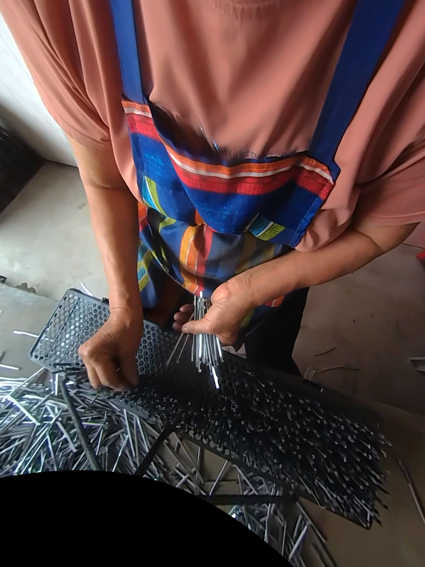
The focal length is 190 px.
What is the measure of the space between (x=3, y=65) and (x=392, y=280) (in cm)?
197.2

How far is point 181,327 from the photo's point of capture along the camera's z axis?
318mm

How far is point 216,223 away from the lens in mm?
192

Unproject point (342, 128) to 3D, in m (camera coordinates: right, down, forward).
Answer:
(0.090, -0.106, 0.134)

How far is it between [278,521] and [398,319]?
3.139 ft

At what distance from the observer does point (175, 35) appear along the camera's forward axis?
0.113 metres

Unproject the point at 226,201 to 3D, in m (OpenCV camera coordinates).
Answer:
(0.013, -0.073, 0.174)

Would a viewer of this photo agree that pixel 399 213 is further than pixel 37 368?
No

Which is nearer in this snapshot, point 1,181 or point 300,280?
point 300,280

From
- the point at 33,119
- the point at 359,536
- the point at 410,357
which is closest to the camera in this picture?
the point at 359,536

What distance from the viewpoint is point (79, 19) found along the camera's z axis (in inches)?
5.18

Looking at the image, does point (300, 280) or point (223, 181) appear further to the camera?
point (300, 280)

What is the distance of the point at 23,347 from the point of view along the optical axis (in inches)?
17.88

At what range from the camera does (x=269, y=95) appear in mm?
126

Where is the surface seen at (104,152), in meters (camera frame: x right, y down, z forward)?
(-0.132, -0.161, 0.239)

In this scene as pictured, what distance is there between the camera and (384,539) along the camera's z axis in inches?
12.95

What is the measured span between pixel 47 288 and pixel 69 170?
2.578 feet

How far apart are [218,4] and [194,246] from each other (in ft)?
0.696

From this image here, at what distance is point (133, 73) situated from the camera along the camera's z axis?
14.7 centimetres

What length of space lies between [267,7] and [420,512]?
676 millimetres

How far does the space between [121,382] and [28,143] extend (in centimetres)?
165.3

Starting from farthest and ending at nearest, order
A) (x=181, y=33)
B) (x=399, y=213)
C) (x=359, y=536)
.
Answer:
(x=359, y=536) > (x=399, y=213) > (x=181, y=33)

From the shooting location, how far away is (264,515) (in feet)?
1.119
